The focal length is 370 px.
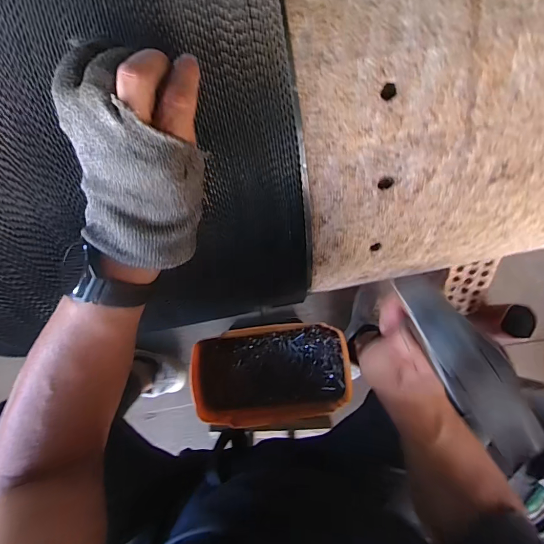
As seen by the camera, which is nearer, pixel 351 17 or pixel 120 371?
pixel 351 17

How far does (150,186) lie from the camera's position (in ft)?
0.794

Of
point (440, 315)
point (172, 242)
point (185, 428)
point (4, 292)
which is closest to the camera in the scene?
point (440, 315)

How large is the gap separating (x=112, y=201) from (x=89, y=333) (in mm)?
112

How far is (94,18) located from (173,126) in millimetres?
119

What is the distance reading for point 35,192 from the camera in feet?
1.020

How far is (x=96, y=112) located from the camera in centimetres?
22.5

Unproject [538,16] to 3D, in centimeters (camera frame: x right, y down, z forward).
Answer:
(21.9, -21.0, 30.4)

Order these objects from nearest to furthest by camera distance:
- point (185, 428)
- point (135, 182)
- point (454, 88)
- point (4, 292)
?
point (135, 182) → point (454, 88) → point (4, 292) → point (185, 428)

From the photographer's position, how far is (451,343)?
0.170m

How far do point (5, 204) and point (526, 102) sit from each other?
462mm

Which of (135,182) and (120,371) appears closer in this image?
(135,182)

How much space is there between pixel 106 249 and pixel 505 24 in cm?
36.8

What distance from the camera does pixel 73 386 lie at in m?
0.297

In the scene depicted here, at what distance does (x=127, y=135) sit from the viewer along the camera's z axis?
226mm

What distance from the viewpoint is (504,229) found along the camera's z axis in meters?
0.444

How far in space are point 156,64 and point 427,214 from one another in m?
0.296

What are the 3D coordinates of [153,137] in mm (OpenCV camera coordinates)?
(-73, -83, 229)

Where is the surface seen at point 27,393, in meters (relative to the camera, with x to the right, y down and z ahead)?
(-0.192, 0.095, 0.292)

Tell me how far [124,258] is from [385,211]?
25.5 cm

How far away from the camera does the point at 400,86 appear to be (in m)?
0.314

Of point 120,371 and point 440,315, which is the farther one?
point 120,371

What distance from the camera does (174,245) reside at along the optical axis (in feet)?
0.946
